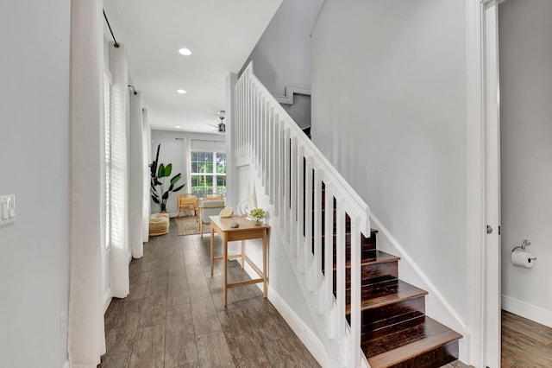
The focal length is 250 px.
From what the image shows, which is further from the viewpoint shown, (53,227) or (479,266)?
(479,266)

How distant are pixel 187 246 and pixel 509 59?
4.77 meters

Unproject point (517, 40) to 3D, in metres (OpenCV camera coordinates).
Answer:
(2.04, -1.21, 2.11)

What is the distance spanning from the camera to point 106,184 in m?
2.42

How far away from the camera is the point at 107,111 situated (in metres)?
2.48

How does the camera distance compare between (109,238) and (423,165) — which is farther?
(109,238)

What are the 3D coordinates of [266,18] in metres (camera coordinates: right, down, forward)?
(-0.09, -1.57, 2.37)

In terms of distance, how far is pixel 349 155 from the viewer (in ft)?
8.85

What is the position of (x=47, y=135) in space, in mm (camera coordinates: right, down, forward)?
(-1105, -236, 1207)

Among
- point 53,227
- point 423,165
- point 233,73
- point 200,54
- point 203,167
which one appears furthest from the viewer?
point 203,167

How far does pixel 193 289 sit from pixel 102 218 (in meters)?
1.17

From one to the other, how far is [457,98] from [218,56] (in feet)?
8.44

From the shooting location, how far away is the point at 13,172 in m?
0.96

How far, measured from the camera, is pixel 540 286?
78.8 inches

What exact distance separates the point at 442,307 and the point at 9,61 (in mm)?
2671

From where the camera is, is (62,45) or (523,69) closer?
(62,45)

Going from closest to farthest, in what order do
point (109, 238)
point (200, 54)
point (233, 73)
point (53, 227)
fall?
1. point (53, 227)
2. point (109, 238)
3. point (200, 54)
4. point (233, 73)

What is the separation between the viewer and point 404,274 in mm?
2045

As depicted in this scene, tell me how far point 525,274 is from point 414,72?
1.91 meters

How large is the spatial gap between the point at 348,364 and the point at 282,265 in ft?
3.07

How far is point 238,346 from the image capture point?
1773 mm

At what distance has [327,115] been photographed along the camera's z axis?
3041mm

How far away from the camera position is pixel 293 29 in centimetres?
415
